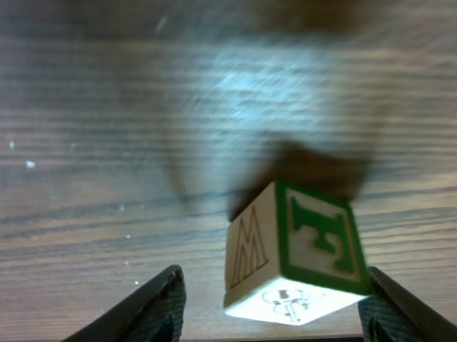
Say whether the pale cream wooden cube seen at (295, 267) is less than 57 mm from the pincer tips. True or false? true
